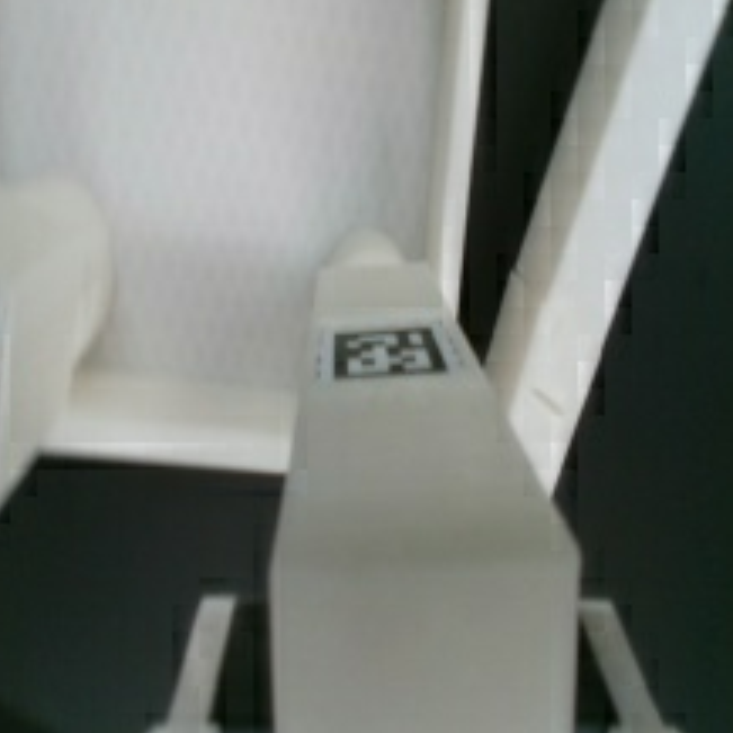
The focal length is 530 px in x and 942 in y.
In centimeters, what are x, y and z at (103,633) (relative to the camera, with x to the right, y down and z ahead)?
(-10.0, 5.7, 20.3)

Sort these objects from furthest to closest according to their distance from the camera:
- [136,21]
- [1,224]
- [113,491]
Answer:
[113,491] → [136,21] → [1,224]

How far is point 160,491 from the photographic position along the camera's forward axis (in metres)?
0.196

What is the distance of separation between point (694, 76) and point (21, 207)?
18.9cm

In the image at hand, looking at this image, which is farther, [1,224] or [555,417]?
[555,417]

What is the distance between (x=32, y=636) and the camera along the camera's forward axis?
201mm

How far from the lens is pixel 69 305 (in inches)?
5.66

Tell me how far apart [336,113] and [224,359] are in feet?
0.199

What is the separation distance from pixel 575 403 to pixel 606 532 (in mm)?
60

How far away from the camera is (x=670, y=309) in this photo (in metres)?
0.197

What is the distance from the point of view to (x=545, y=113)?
18.2 centimetres

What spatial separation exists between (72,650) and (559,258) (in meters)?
0.192

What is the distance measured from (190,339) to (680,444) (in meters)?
0.184

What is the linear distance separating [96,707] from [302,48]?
16.1cm

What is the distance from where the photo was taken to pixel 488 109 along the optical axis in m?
0.181

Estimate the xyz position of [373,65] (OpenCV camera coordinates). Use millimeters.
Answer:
(2, -55, 172)

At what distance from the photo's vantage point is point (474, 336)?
0.636 feet

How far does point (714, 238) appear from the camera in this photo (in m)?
0.194

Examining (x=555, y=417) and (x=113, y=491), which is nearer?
(x=555, y=417)

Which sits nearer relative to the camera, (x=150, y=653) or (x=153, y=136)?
(x=153, y=136)

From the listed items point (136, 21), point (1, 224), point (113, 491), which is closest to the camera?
point (1, 224)

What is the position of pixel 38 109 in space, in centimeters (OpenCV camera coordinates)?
(-10.3, -4.5, 16.7)

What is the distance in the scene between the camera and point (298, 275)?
0.595ft
